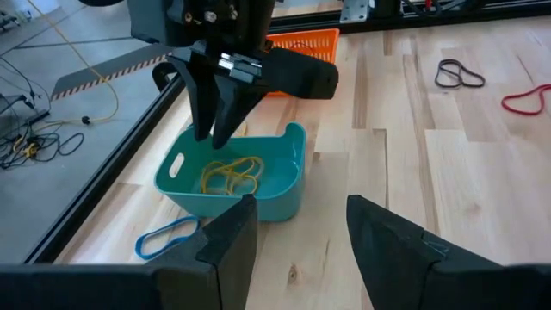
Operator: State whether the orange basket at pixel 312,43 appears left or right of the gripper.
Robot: Right.
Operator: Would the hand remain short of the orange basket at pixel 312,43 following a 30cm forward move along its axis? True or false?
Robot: True.
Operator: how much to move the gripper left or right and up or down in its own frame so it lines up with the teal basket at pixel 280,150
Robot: Left 0.8cm; down 5.0cm.
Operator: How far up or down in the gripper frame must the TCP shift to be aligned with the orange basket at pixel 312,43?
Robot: Up 7.6cm.
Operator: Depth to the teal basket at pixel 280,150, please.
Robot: Around 33.4cm.
